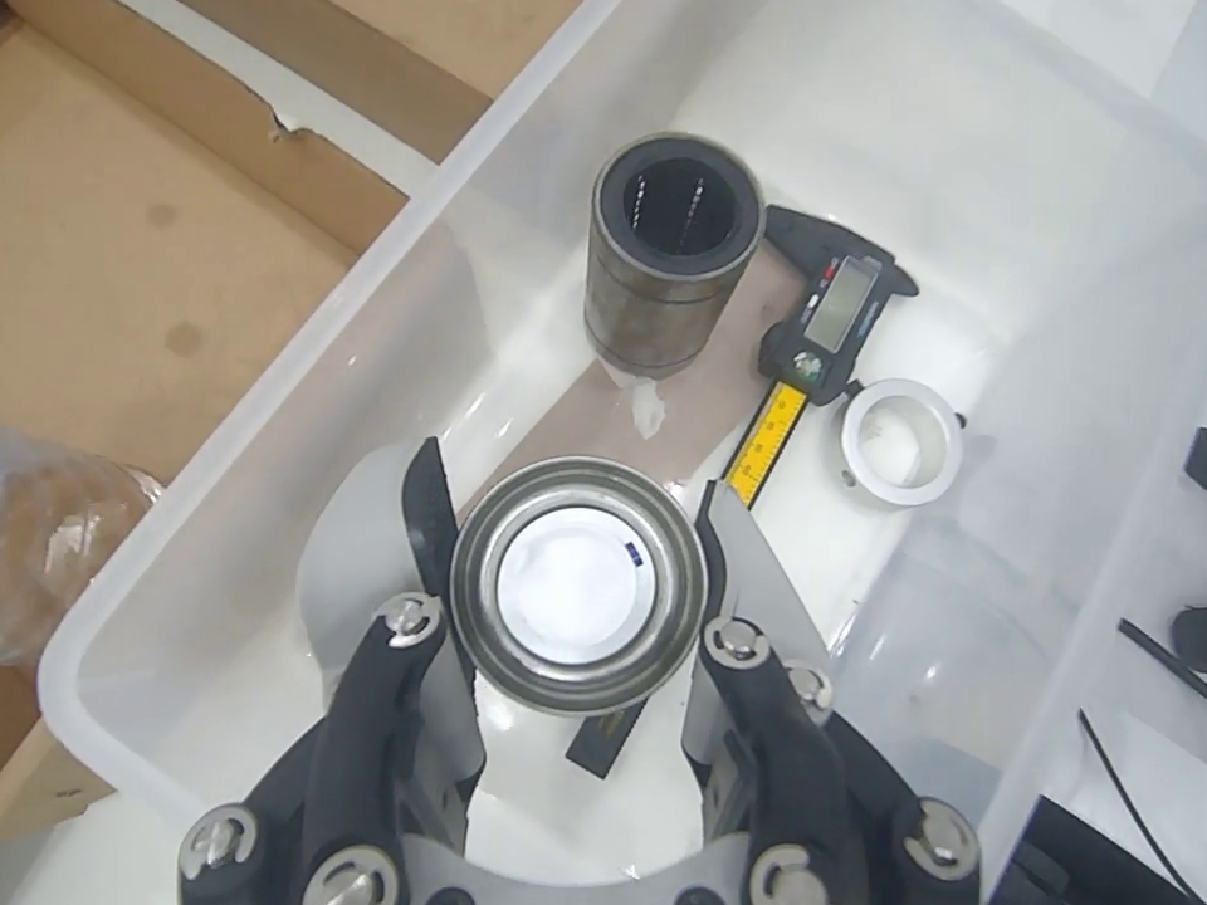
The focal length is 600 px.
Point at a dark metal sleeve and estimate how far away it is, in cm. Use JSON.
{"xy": [674, 262], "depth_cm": 17.1}
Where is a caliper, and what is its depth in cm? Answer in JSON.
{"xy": [832, 318], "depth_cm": 23.1}
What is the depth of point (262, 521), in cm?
14.7
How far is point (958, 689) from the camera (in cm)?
16.9
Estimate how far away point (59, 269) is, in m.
0.238
